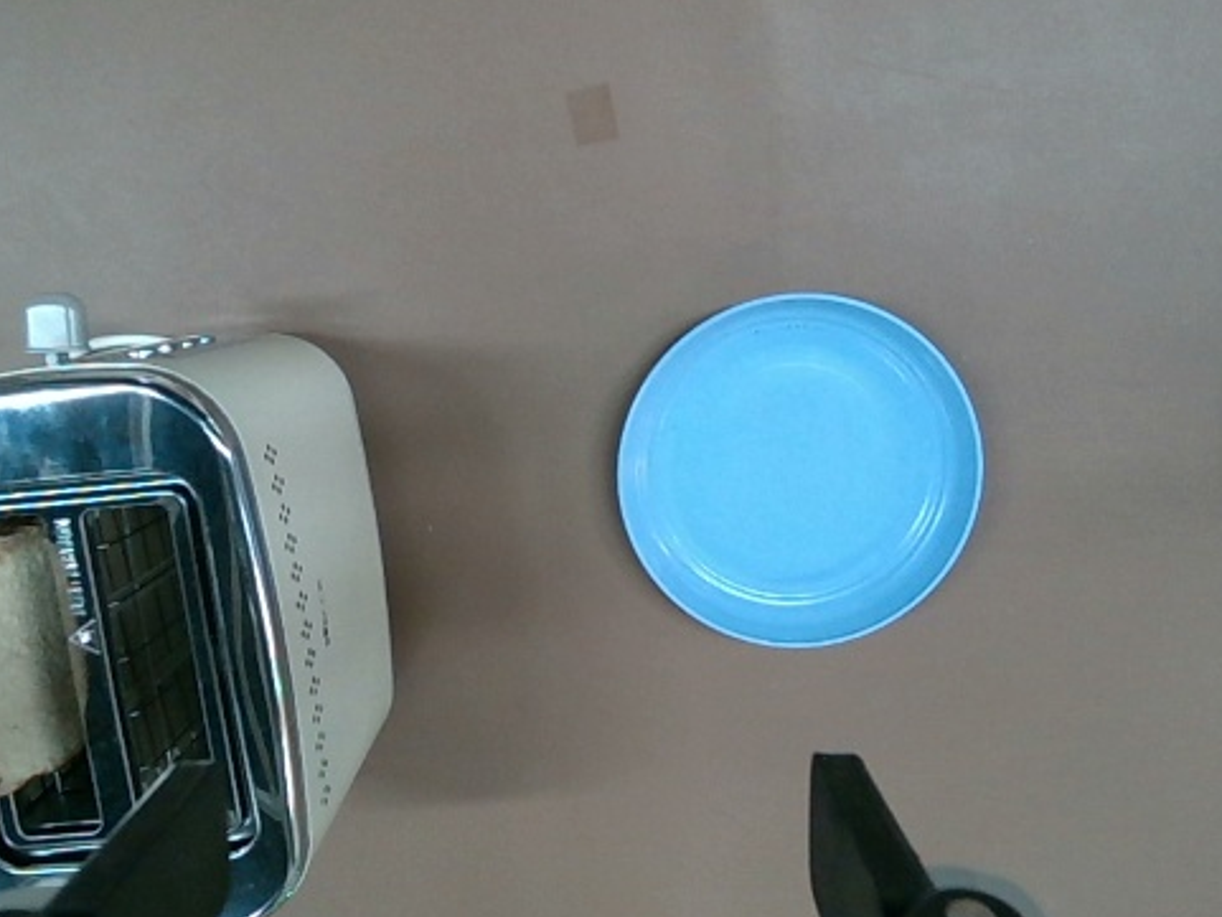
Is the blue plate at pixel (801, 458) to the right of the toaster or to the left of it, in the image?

right

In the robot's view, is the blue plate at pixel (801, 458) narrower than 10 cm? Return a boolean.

false

